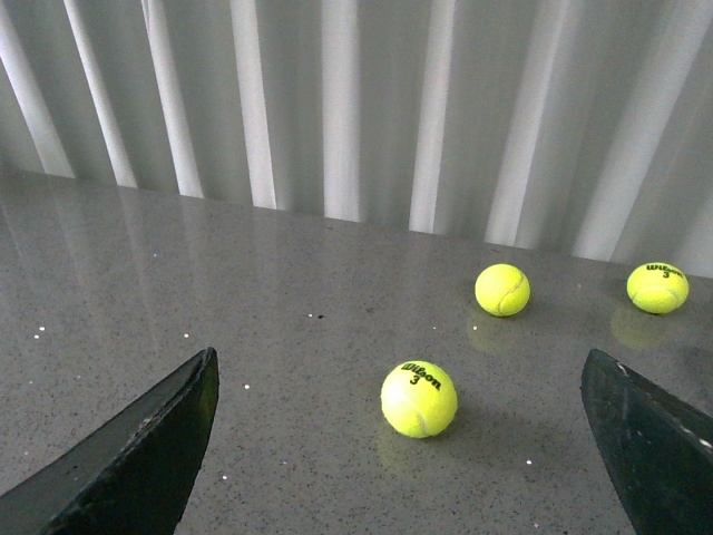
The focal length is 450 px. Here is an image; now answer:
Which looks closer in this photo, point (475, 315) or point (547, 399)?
point (547, 399)

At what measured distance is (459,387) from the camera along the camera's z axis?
1.496 feet

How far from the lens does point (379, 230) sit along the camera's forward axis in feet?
2.516

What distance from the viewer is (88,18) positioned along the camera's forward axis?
0.707 m

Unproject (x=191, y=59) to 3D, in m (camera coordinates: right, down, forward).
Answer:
(-0.263, -0.342, 0.704)

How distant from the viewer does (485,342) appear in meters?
0.519

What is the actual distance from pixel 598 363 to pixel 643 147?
643 millimetres

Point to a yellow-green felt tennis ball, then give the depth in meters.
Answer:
(418, 398), 0.376 meters

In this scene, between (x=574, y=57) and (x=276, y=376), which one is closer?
(x=276, y=376)

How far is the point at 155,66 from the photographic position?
0.716m

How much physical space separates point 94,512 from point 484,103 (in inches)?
26.40

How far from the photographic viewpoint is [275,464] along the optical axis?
37.1cm

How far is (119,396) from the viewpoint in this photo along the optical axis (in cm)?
42.6

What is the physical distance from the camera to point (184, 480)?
8.4 centimetres

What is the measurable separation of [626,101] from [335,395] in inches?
21.18

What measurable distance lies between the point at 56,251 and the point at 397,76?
1.853ft

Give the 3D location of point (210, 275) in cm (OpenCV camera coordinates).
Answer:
(-20.2, 0.3, 61.6)

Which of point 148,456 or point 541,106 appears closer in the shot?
point 148,456
